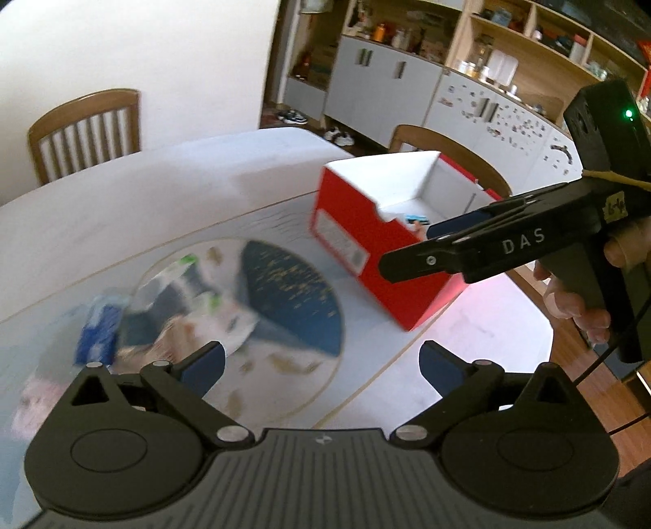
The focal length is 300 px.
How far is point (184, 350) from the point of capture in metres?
0.234

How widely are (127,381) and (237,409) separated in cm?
19.7

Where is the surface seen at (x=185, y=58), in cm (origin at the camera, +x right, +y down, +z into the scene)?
(-54.0, -83.8, 89.1)

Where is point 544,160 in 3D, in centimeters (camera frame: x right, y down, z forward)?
(135.4, -68.0, 140.5)

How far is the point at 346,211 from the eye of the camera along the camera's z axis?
0.370 m

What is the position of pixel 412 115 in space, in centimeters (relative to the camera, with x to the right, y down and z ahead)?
(65.9, -114.0, 195.8)

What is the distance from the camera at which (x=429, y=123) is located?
1897 mm

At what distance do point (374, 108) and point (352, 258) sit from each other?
2.233 metres

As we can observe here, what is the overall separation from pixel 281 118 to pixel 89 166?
7.178 feet

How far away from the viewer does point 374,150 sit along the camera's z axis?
246.3 centimetres

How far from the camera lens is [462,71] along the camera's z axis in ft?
5.300

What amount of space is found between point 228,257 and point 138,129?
3.121 ft

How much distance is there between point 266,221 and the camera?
1.442 feet

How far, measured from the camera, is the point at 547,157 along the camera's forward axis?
1.384 metres

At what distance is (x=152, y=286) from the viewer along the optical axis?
0.286m

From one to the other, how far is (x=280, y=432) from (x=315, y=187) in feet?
1.674

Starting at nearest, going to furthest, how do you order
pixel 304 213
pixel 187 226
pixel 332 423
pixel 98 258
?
pixel 332 423, pixel 98 258, pixel 187 226, pixel 304 213

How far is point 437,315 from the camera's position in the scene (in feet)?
1.258

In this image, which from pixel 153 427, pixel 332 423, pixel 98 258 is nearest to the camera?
pixel 153 427

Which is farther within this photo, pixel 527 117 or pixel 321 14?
pixel 321 14

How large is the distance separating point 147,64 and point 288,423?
1.236 meters

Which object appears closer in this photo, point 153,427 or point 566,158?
point 153,427

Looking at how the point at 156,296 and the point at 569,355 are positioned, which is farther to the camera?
the point at 569,355
